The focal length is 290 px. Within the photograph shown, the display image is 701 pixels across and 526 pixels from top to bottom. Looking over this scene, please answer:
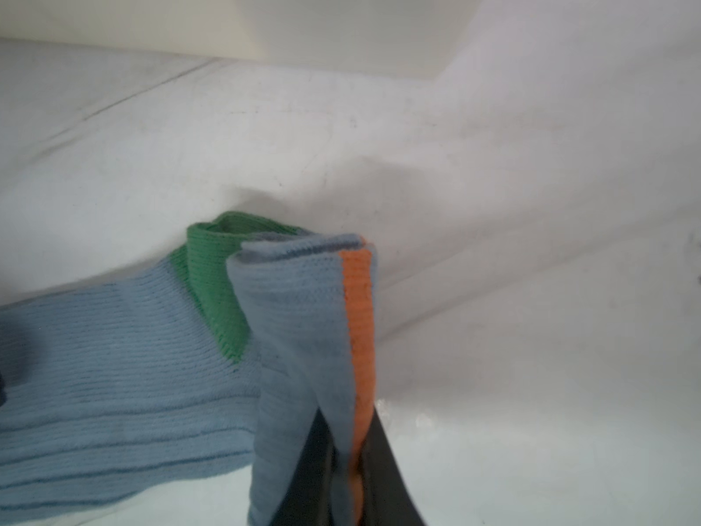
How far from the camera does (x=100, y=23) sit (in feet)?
0.322

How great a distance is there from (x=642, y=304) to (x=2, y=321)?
262 millimetres

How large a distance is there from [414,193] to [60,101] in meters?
0.151

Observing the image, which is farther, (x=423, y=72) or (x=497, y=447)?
(x=497, y=447)

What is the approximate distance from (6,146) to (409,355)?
18.9 cm

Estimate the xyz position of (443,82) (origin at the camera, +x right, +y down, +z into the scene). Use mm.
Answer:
(37, -67, 115)

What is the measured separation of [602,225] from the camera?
0.121m

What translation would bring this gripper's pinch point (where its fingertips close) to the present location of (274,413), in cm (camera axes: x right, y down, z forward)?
(-2.2, 0.1, 0.4)

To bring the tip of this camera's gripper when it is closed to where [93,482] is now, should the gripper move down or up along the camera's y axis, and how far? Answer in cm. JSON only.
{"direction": "down", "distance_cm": 3.8}

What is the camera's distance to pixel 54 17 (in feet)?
0.317

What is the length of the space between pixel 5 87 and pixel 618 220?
258 mm

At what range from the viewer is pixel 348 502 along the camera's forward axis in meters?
0.075

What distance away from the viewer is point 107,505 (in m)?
0.127

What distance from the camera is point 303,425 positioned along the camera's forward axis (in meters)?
0.094

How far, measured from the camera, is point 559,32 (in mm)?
113

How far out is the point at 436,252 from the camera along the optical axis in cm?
12.2

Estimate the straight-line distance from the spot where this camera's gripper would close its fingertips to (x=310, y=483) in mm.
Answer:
33

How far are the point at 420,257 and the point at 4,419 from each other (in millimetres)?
180

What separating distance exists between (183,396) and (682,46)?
23.4 cm

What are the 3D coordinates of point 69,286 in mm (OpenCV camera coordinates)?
(-118, 9, 121)

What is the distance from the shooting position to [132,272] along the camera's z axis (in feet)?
0.397

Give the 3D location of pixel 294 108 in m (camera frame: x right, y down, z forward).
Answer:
(-0.023, -0.059, 0.116)

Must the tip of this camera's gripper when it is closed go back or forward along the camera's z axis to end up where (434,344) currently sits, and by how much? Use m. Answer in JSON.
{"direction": "forward", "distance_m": 0.030}
